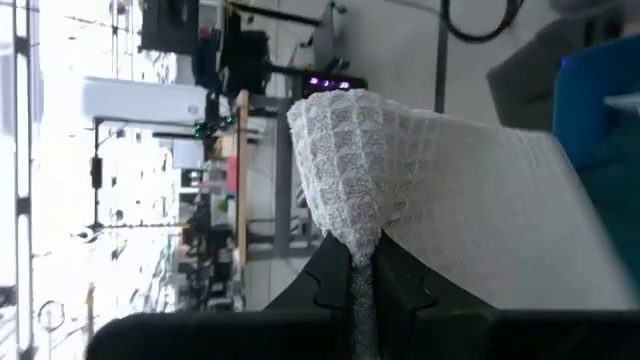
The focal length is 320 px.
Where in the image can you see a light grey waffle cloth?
(451,190)

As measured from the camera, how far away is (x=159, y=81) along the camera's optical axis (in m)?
3.955

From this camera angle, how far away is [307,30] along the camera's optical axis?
126.04 inches

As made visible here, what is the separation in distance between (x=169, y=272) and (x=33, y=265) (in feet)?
4.643

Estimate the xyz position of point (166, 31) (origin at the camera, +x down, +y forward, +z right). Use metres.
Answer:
(-1.066, 2.247, -1.093)

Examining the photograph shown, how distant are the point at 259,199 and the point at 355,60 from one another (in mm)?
1664

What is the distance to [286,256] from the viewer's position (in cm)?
241.5

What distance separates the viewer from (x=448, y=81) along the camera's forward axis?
1.551 m

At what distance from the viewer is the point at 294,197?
257.8 cm

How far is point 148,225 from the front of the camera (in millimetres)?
4060

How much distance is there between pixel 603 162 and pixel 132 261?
475.1cm

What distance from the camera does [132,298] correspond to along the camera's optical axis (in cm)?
408.3

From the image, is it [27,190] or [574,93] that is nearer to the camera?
[574,93]

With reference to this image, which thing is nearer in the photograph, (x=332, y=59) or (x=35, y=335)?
(x=332, y=59)

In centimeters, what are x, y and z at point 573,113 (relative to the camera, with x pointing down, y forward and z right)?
(-4.5, 20.6, 16.2)

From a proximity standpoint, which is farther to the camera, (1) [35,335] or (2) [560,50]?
(1) [35,335]

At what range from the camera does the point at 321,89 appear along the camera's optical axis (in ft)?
7.446

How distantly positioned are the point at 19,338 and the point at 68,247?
3.554ft
